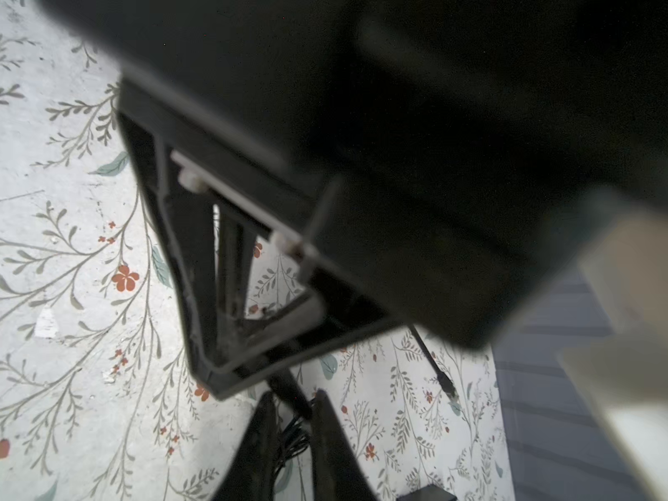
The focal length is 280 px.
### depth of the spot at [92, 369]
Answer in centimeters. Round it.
~15cm.

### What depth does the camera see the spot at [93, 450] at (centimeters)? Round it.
~14cm.

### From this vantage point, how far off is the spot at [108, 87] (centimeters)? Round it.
~18cm.

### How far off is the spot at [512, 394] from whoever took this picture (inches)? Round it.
~20in.

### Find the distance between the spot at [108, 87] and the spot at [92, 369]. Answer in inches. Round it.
~7in.

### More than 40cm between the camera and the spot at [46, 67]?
No.

